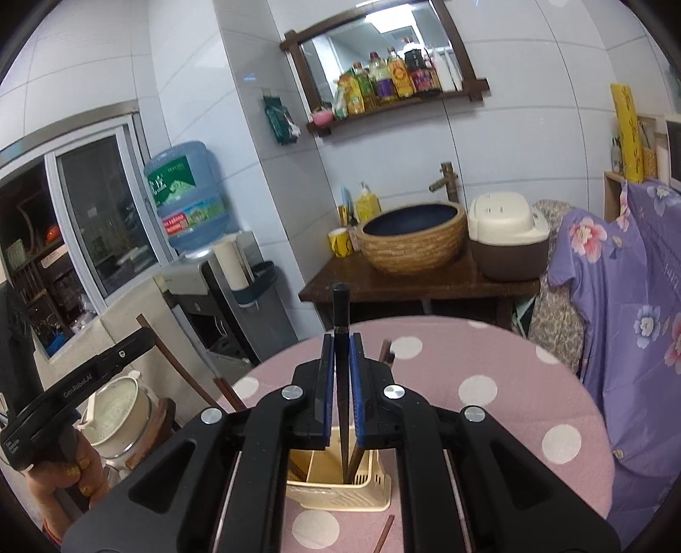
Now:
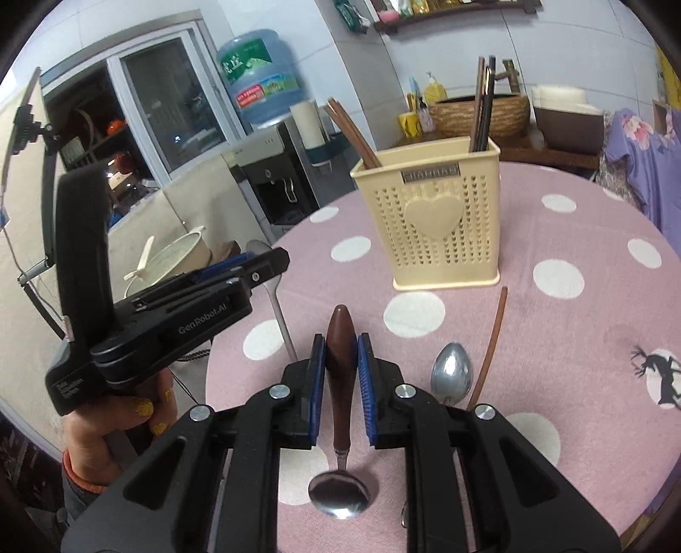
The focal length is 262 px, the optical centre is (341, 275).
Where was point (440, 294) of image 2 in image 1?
[336, 515]
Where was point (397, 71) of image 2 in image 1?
[330, 179]
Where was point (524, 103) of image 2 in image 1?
[460, 226]
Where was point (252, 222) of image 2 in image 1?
[189, 348]
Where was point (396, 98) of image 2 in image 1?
[328, 211]
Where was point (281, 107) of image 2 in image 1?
[207, 235]
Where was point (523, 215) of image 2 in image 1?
hidden
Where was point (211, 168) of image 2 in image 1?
[144, 294]
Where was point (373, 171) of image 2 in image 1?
hidden
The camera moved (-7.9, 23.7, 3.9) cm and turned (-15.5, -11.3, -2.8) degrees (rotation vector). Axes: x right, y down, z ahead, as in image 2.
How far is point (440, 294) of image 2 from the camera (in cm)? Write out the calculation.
Same point in image 1: (336, 515)
Lens distortion: too large to triangulate
Depth by eye ≈ 28.8 cm
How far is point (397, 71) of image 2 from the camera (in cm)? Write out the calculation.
Same point in image 1: (330, 179)
Lens distortion: too large to triangulate
Depth by eye ≈ 94.2 cm
